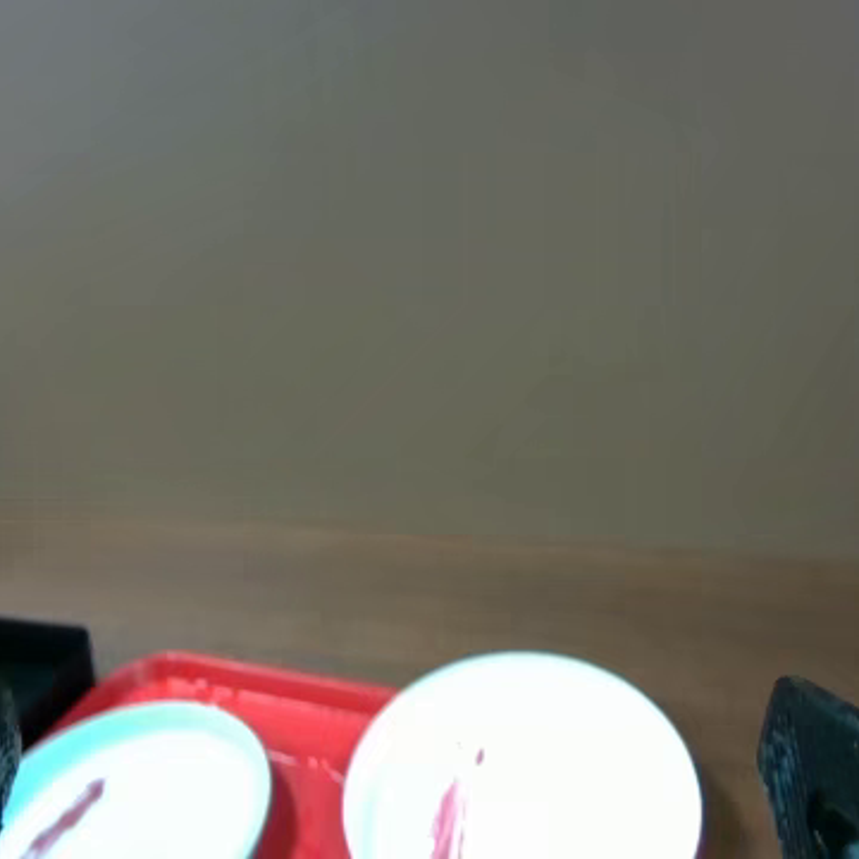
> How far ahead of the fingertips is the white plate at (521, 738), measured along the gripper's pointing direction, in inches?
10.5 in
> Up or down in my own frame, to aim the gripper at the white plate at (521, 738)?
down
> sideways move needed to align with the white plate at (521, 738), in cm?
right by 7.6 cm
